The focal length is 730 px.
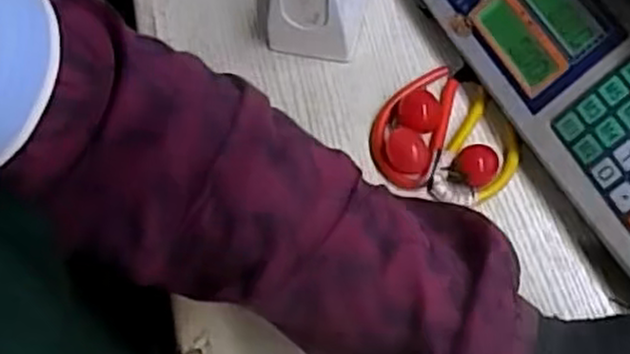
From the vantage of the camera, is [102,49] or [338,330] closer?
[102,49]

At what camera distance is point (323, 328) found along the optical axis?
0.34m

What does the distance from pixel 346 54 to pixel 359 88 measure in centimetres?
2.6

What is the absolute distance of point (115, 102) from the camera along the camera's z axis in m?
0.28

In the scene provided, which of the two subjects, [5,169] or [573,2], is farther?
[573,2]

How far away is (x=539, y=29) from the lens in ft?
1.52

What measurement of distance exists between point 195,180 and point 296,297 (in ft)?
0.23

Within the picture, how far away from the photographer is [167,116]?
0.29 metres

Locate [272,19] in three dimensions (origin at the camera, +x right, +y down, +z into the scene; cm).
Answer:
(-2.9, -11.1, 50.6)

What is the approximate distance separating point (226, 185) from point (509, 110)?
0.801ft

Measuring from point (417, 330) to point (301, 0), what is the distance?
256 millimetres

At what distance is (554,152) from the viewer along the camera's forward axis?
450mm

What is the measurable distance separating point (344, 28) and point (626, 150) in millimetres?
200

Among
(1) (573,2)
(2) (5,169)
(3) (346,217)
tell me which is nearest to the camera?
(2) (5,169)

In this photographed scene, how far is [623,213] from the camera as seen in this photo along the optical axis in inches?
16.55

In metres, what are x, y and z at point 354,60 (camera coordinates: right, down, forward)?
(0.030, -0.086, 0.531)

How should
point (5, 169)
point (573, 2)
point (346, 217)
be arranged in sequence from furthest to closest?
point (573, 2) → point (346, 217) → point (5, 169)

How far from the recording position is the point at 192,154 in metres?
0.29

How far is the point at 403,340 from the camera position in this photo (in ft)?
1.04

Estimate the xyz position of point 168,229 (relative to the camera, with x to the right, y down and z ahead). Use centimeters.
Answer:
(-5.8, 2.1, 30.2)

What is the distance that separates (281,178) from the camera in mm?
305

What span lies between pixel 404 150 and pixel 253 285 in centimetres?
18.4
